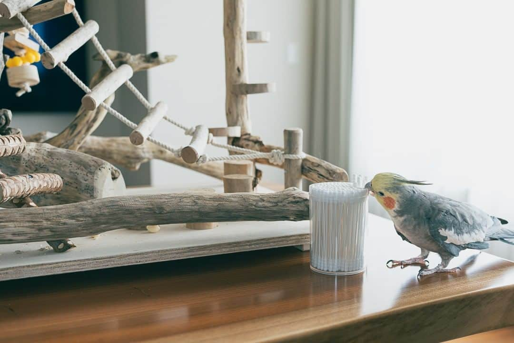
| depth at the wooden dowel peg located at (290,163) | 69.4 cm. |
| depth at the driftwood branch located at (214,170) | 85.4 cm. |
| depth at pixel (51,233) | 50.9 cm. |
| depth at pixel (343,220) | 51.9 cm. |
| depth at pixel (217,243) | 54.4 cm. |
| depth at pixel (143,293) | 49.9 cm. |
